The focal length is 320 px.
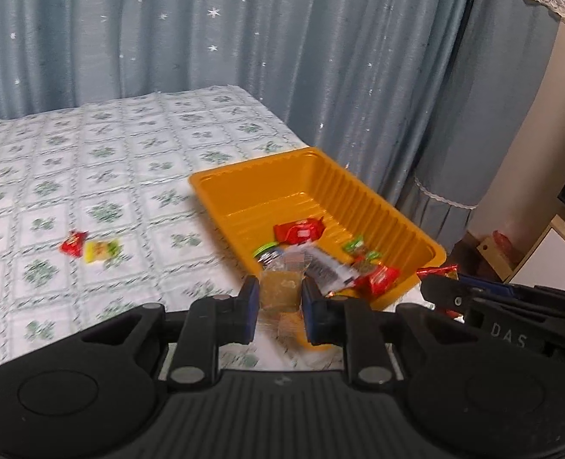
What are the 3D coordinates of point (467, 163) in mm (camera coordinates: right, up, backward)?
(778, 266, -1168)

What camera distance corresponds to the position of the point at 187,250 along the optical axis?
0.395 meters

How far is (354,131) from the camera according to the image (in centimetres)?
135.2

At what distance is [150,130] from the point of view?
0.597 m

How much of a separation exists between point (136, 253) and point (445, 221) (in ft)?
4.555

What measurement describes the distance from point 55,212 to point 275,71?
825mm

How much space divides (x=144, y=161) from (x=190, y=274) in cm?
25.9

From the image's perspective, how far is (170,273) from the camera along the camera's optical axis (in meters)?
0.364

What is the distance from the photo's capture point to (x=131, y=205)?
43.4cm

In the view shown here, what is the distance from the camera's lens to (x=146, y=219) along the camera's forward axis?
42.1 cm

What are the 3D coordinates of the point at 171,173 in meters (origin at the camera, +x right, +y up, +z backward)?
(-0.182, 0.089, -0.499)

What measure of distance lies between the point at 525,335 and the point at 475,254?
166.8cm

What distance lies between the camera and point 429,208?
134.8 centimetres

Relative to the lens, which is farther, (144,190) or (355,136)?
(355,136)

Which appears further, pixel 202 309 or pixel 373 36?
pixel 373 36

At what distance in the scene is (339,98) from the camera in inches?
45.63

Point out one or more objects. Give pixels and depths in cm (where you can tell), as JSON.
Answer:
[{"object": "yellow candy", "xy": [101, 250], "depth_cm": 35.9}, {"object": "orange tray", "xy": [380, 209], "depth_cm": 41.6}, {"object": "small red candy", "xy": [74, 242], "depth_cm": 35.1}, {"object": "tan clear-wrapped candy", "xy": [280, 293]}, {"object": "floral tablecloth", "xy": [76, 175], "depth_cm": 45.7}]
